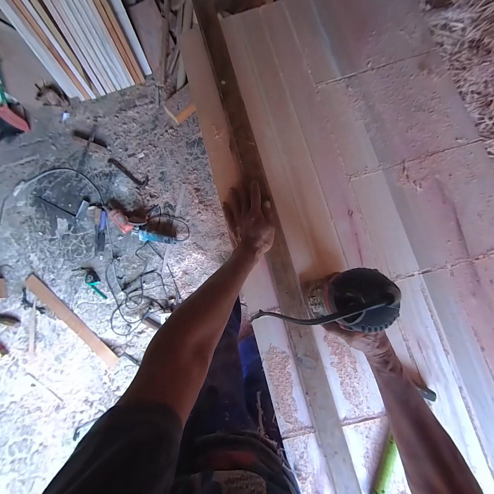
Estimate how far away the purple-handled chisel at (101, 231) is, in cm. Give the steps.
Endpoints: (102, 209), (100, 252)
Physical span ≈ 26.4 cm
Apparent span = √((102 - 100)² + (252 - 209)²) = 43 px
Focal length ≈ 210 px
Distance from the camera = focal length · physical span / apparent span = 210 · 26.4 / 43 = 128.9 cm
